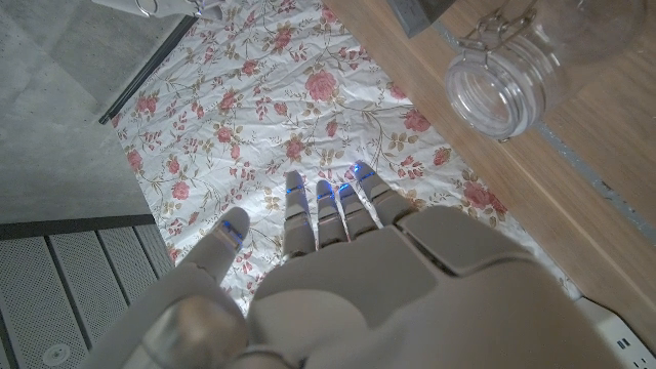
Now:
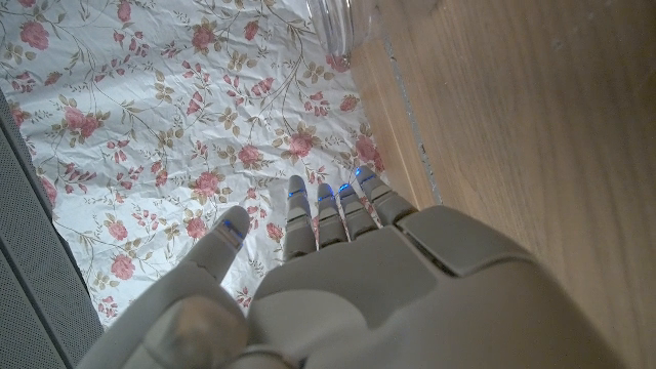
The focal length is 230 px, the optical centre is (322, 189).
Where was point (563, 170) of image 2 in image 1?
out of view
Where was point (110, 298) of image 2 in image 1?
out of view
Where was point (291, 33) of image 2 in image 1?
[366, 116]
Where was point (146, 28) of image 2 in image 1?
[250, 157]
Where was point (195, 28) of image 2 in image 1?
[286, 143]
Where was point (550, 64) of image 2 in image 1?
out of view
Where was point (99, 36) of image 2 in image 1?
[219, 175]
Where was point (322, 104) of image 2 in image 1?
[414, 166]
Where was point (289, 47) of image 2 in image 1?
[368, 128]
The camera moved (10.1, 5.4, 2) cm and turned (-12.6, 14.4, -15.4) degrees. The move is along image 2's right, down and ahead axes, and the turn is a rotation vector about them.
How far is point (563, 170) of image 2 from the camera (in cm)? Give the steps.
Same point in image 1: out of view, so can't triangulate
Depth ≈ 12.5 cm
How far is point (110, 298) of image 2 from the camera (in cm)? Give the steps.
Same point in image 1: out of view, so can't triangulate
Depth ≈ 58.9 cm
